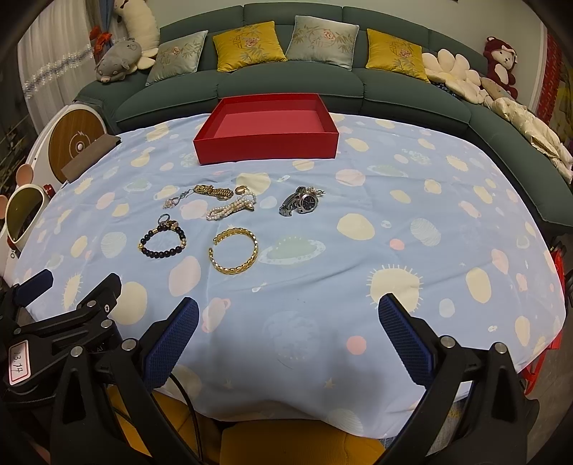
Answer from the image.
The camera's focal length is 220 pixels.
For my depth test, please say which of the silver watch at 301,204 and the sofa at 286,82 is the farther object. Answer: sofa
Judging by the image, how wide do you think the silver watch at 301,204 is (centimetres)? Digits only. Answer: 3.7
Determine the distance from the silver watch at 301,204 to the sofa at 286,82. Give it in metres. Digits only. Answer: 0.866
